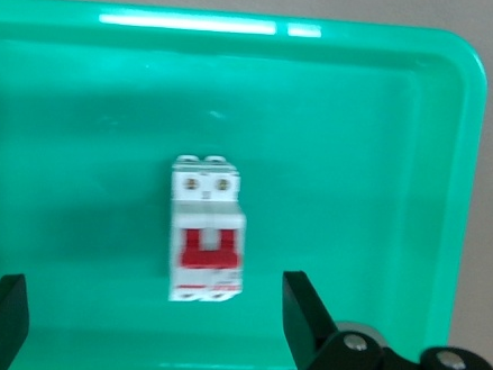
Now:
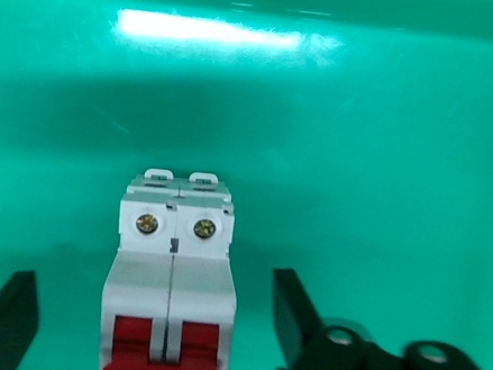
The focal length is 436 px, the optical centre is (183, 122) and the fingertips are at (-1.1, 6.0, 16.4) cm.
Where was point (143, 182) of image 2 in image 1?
[181, 162]
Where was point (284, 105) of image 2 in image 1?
[261, 111]
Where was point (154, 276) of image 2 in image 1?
[200, 208]
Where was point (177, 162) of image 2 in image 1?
[198, 149]
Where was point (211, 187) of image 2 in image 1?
[222, 163]
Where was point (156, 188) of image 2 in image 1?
[190, 165]
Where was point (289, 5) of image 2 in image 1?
[260, 53]
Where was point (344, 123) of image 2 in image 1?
[297, 120]
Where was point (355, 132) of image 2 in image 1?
[304, 125]
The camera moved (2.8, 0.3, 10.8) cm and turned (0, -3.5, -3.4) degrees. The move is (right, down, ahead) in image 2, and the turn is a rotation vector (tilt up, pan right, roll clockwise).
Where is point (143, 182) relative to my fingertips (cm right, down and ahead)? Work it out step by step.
In image 1: (181, 162)
Lens distortion: small
With the camera's turn undone = (181, 162) rotated by (0, 3.5, 3.4) degrees = (205, 163)
Parallax in x = 205 - 143 = 62 px
Pixels from centre = 205 - 183 = 22 px
Depth = (focal length * move right - pixels from centre * move ahead) / parallax = (436 * 2.8 - 22 * 10.8) / 62 = (1220.8 - 237.6) / 62 = 983.2 / 62 = 15.9 cm
Right of the camera = (x - centre x) * depth / focal length = (143 - 183) * 15.9 / 436 = -1.5 cm
Down from the camera = (y - centre y) * depth / focal length = (182 - 122) * 15.9 / 436 = 2.2 cm
Offset = (right, down, depth) - fingertips = (-1.5, 2.2, 15.9) - (-1.1, 6.0, 16.4) = (-0.4, -3.8, -0.5) cm
Between the fingers? no
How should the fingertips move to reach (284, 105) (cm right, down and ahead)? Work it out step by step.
In image 1: (261, 111)
Lens distortion: small
With the camera's turn undone = (261, 111) rotated by (0, 3.5, 3.4) degrees = (289, 116)
Parallax in y = 116 - 105 = 11 px
Pixels from centre = 116 - 122 = -6 px
Depth = (focal length * move down - pixels from centre * move ahead) / parallax = (436 * 0.3 - (-6) * 10.8) / 11 = (130.8 - (-64.8)) / 11 = 195.6 / 11 = 17.8 cm
Right of the camera = (x - centre x) * depth / focal length = (284 - 183) * 17.8 / 436 = 4.1 cm
Down from the camera = (y - centre y) * depth / focal length = (105 - 122) * 17.8 / 436 = -0.7 cm
Offset = (right, down, depth) - fingertips = (4.1, -0.7, 17.8) - (-1.1, 6.0, 16.4) = (5.2, -6.7, 1.4) cm
Between the fingers? no
